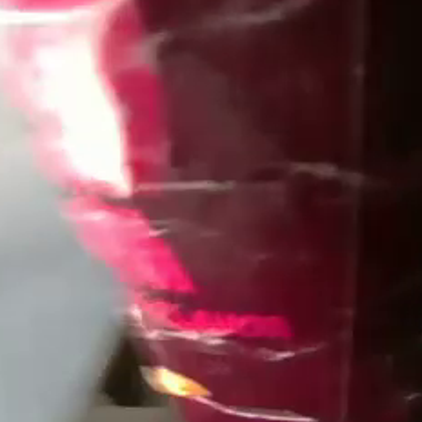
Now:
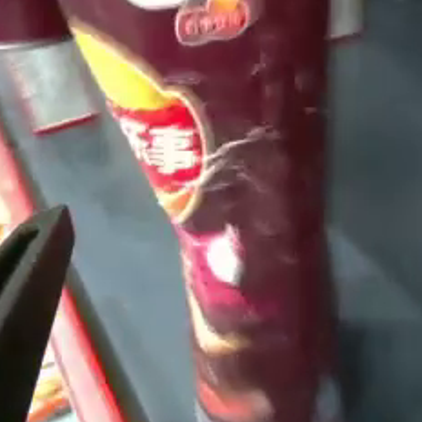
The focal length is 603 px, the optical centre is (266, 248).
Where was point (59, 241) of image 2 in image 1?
on the gripper
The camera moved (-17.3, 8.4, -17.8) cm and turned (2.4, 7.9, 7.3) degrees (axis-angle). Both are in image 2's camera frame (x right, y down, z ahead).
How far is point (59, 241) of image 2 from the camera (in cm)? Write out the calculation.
In image 1: it moves with the camera, so can't triangulate
Estimated depth ≈ 11.5 cm
